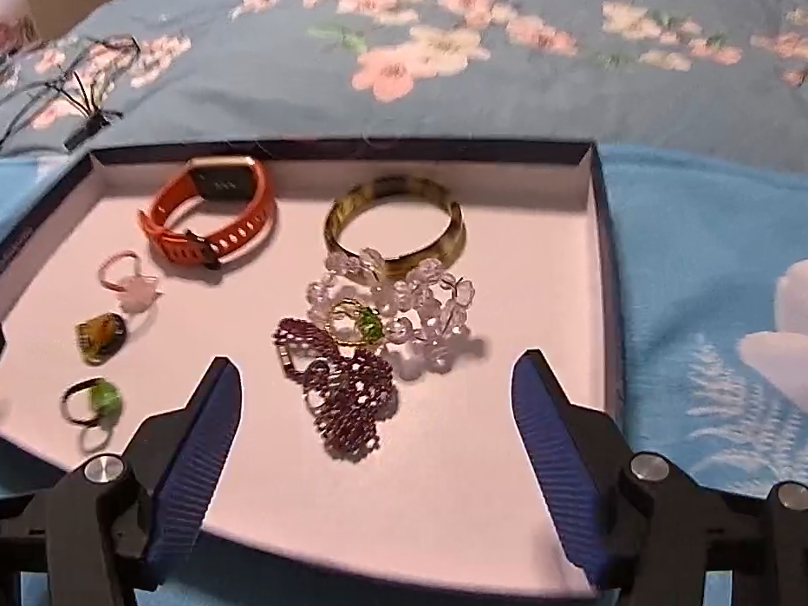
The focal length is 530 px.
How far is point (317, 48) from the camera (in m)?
0.53
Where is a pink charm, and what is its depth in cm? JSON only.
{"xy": [137, 292], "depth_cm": 23.0}
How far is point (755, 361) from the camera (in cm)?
15.4
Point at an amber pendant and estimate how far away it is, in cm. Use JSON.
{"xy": [99, 335], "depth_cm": 21.0}
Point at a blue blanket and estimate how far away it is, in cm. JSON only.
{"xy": [749, 339], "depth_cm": 16.1}
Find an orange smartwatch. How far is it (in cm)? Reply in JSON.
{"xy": [209, 179], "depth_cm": 27.4}
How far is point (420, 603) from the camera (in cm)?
12.2
